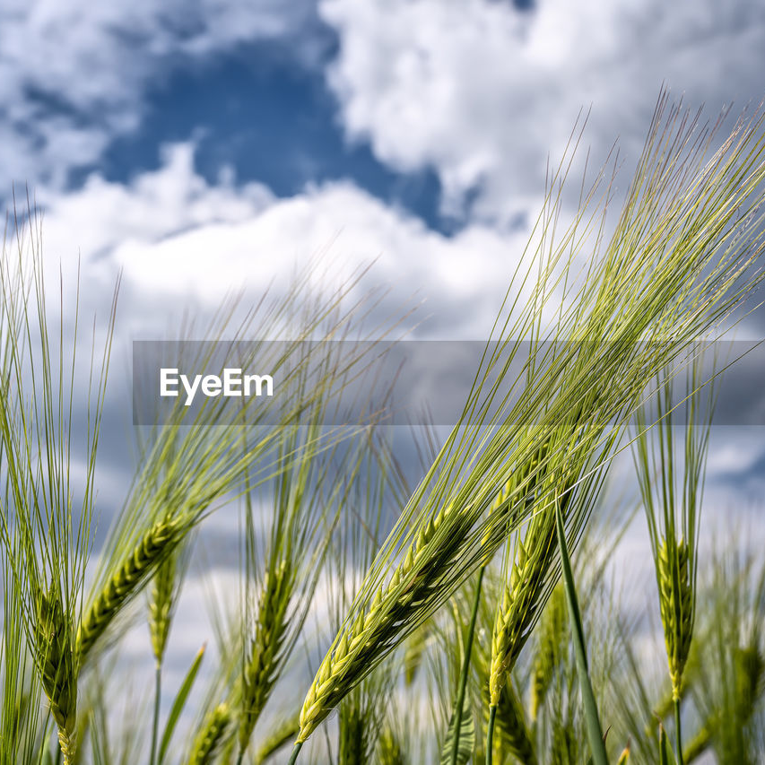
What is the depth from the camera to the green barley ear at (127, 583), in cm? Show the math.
Opposite edges: (173, 521), (76, 647)
Actual size parallel to the image plane ≈ 6.8 cm
Size in pixels = √((173 - 76)² + (647 - 521)²) = 159 px
Focal length ≈ 1430 px
Depth = focal length × actual size / size in pixels = 1430 × 6.8 / 159 = 61.2 cm
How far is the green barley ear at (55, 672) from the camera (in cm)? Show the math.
Opposite edges: (51, 582), (69, 764)
Actual size parallel to the image plane ≈ 6.8 cm
Size in pixels = √((69 - 51)² + (764 - 582)²) = 183 px
Depth = focal length × actual size / size in pixels = 1430 × 6.8 / 183 = 53.1 cm
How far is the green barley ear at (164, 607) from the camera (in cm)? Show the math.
Opposite edges: (179, 550), (157, 665)
Actual size parallel to the image plane ≈ 6.4 cm
Size in pixels = √((179 - 157)² + (665 - 550)²) = 117 px
Depth = focal length × actual size / size in pixels = 1430 × 6.4 / 117 = 78.2 cm
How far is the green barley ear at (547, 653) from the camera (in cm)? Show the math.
Opposite edges: (564, 588), (531, 719)
Actual size parallel to the image plane ≈ 6.4 cm
Size in pixels = √((564 - 531)² + (719 - 588)²) = 135 px
Depth = focal length × actual size / size in pixels = 1430 × 6.4 / 135 = 67.8 cm
